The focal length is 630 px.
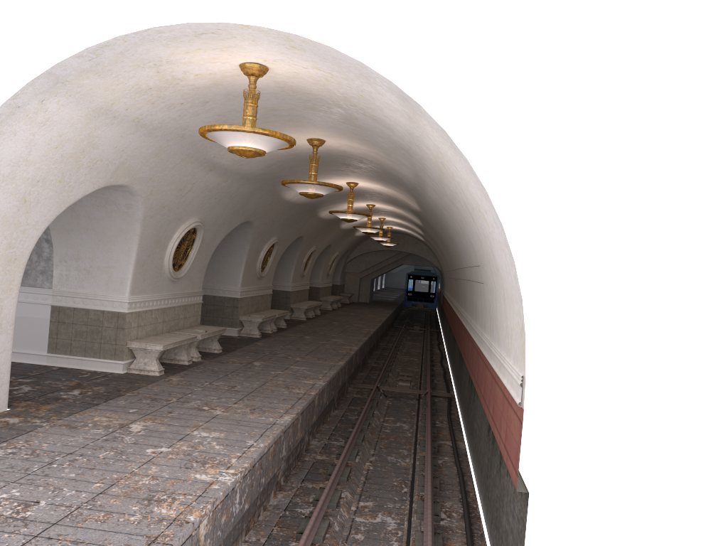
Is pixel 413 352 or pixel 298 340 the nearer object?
pixel 298 340

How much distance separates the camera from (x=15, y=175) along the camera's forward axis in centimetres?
651

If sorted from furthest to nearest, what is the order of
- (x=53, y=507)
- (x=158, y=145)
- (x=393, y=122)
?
1. (x=158, y=145)
2. (x=393, y=122)
3. (x=53, y=507)

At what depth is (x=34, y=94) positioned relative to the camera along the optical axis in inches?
229

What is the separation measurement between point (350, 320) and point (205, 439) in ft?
54.2

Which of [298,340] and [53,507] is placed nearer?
[53,507]

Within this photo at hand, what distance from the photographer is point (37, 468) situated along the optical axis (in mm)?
5553

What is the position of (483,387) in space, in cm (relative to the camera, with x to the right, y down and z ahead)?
(162, 154, 853)

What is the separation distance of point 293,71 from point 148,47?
1.46 metres

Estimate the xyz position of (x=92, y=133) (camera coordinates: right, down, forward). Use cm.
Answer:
(-303, -155, 702)

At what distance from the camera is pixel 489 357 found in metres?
7.98

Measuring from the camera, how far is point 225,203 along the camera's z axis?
12.3 metres

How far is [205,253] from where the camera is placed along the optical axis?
1300 cm

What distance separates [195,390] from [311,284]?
18787 millimetres

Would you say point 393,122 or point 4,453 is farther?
point 393,122

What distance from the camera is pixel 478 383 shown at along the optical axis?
940cm

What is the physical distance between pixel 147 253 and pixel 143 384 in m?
2.23

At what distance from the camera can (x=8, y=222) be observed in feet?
22.4

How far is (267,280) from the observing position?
18.6 metres

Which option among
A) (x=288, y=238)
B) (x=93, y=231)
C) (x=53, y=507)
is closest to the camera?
(x=53, y=507)

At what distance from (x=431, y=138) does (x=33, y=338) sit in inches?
302

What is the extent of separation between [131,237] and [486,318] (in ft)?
18.3

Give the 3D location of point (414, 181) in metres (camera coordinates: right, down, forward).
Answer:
(0.85, -1.55, 10.70)
